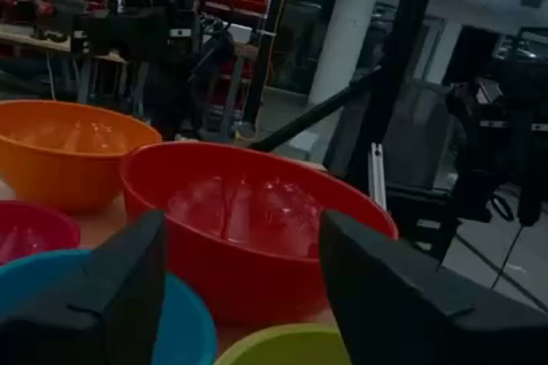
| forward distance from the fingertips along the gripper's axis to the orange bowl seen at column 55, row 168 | 32.4 centimeters |
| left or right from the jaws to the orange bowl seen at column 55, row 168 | left |
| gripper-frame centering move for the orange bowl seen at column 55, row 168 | 17.5 centimeters left / 11.0 centimeters down |
